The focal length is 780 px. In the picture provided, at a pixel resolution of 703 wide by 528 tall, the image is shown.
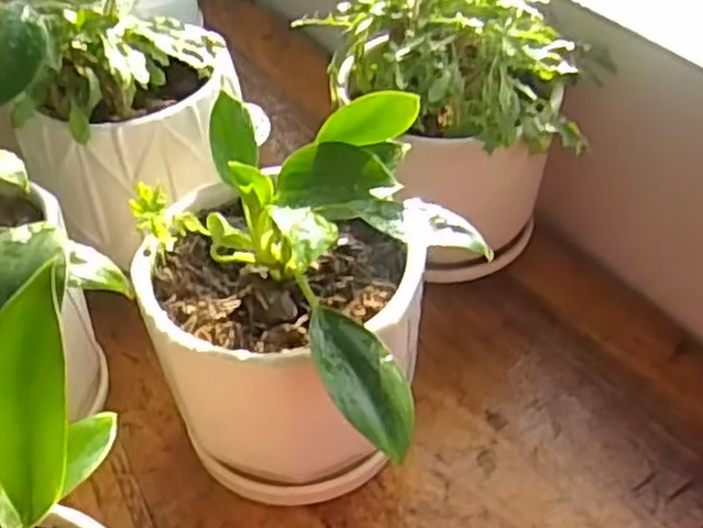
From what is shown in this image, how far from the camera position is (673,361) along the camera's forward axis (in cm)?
47.6

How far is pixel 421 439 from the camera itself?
442 millimetres

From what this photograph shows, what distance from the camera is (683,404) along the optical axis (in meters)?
0.45

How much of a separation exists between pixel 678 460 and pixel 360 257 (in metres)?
0.21

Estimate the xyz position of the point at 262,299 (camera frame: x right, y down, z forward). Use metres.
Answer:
(-0.042, 0.017, 0.363)

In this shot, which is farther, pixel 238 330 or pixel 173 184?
pixel 173 184

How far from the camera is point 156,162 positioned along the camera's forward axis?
1.485 feet

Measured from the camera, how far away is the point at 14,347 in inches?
7.03

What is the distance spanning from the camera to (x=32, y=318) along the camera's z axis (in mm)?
177

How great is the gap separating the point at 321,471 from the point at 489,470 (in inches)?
3.68

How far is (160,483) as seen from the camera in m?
0.42

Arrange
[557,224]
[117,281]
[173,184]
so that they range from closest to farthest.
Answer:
1. [117,281]
2. [173,184]
3. [557,224]

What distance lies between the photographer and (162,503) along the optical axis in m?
0.41

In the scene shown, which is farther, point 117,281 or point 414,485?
point 414,485

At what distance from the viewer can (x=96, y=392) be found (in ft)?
1.49

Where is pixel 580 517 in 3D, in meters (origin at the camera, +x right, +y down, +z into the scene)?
(0.118, 0.131, 0.400)

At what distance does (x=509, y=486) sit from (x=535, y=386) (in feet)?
0.23

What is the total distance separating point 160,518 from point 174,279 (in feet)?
0.43

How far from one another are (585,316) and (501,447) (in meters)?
0.12

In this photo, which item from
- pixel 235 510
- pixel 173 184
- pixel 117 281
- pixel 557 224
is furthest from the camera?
pixel 557 224

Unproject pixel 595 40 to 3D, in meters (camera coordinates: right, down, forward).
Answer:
(0.147, -0.135, 0.474)

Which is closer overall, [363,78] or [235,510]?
[235,510]

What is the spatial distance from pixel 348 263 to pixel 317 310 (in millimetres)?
72
